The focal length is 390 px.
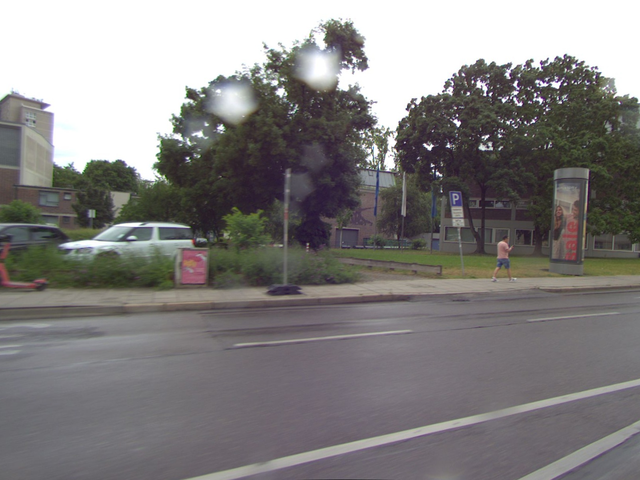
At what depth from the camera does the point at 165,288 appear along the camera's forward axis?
10085 millimetres

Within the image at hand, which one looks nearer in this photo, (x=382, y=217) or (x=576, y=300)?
(x=576, y=300)

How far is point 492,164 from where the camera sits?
30.3 m

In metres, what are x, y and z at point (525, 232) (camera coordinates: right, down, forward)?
(24.44, -0.92, 45.34)

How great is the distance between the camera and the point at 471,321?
296 inches

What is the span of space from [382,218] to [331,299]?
3759cm

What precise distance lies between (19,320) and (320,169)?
15.4 meters

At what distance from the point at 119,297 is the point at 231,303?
2357 millimetres

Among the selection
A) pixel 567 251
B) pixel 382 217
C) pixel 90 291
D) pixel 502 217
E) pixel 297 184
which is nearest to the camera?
pixel 90 291

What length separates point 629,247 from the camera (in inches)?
1399

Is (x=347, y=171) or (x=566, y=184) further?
(x=347, y=171)

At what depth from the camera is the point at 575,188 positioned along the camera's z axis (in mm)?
17420

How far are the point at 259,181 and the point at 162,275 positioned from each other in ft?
39.1

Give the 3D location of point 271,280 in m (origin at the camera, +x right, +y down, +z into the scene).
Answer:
(-1.41, 1.13, 11.63)

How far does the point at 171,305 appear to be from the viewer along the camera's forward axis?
8.62 meters

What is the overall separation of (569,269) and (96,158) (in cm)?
8367

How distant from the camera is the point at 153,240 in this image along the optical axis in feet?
43.3

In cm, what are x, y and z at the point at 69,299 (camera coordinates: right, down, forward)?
(-504, 115, 833)

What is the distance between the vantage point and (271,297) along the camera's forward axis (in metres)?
9.42

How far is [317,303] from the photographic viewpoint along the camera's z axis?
9.68 m

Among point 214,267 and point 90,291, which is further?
point 214,267

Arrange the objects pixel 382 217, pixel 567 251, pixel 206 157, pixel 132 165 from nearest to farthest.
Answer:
pixel 567 251 → pixel 206 157 → pixel 382 217 → pixel 132 165

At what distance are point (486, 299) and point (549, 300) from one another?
1659 mm
